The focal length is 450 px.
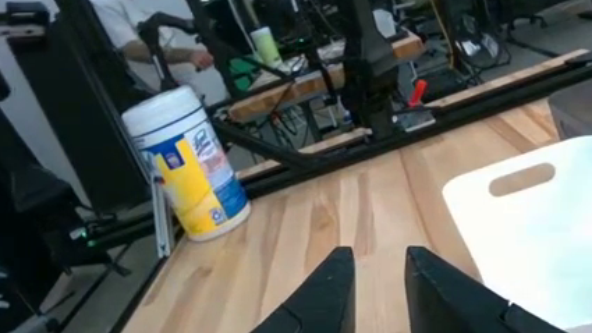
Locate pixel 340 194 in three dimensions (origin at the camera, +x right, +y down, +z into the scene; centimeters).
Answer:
(6.6, 4.1, 65.5)

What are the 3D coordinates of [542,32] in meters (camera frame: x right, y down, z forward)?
(2.403, -1.308, 4.240)

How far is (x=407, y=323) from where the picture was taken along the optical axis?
0.357 metres

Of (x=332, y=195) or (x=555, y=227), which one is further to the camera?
(x=332, y=195)

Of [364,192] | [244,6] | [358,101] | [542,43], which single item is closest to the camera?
[364,192]

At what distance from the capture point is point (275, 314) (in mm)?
72

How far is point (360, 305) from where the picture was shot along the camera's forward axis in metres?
0.406

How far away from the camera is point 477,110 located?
70.3 cm

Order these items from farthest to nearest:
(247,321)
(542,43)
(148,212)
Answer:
(542,43) → (148,212) → (247,321)

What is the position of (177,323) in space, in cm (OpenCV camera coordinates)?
(-13.0, 17.4, 50.7)

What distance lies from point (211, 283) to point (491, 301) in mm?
524

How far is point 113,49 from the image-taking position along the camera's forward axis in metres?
0.723

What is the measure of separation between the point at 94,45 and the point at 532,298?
675 millimetres

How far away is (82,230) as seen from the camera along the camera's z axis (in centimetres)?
86.7

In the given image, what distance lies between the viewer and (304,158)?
767mm

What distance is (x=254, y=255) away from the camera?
1.924ft

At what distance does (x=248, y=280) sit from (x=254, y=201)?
24.8 cm

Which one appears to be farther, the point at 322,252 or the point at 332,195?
the point at 332,195

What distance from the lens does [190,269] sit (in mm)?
625

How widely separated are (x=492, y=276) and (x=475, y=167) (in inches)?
9.15

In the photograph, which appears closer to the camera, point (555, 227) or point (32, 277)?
point (555, 227)

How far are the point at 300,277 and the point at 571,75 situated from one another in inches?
20.89

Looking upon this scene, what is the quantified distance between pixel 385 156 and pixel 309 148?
0.185m
